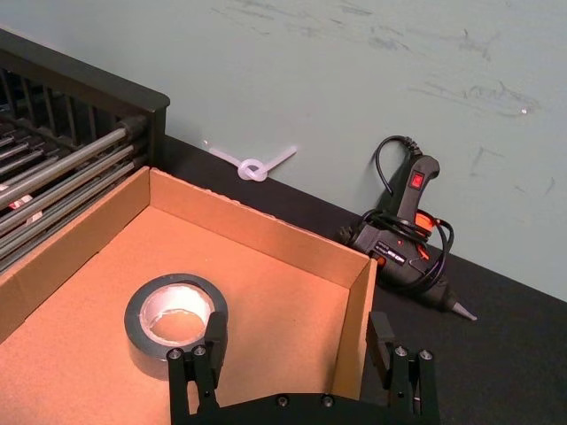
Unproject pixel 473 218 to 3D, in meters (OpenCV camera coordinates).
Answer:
(0.170, 0.000, 0.313)

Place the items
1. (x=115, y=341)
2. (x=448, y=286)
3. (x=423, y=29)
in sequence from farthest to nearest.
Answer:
(x=448, y=286), (x=423, y=29), (x=115, y=341)

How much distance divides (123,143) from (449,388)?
28.9 cm

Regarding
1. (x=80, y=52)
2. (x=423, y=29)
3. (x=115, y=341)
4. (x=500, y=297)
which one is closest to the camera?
(x=115, y=341)

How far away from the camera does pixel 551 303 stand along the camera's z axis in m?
0.326

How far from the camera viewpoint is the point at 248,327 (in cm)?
24.0

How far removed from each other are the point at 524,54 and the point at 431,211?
0.459ft

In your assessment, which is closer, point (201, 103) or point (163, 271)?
point (163, 271)

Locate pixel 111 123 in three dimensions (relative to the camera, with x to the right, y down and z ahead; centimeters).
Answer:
(-14.4, -7.8, 28.6)

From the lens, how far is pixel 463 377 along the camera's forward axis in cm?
24.8

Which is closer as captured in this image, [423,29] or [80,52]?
[423,29]

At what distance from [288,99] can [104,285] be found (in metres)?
0.212

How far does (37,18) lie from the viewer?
368 millimetres

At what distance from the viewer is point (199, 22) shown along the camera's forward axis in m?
0.305

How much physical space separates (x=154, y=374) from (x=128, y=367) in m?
0.018

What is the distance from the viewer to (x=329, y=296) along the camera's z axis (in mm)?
274

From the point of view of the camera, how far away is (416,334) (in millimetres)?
266

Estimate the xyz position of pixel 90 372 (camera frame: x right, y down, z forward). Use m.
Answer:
(-0.110, 0.088, 0.196)

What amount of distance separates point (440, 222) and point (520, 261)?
10.1 cm

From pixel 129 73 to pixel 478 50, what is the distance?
325 mm

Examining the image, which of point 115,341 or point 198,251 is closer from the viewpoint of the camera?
point 115,341

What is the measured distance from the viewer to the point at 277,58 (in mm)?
297

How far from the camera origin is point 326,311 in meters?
0.263
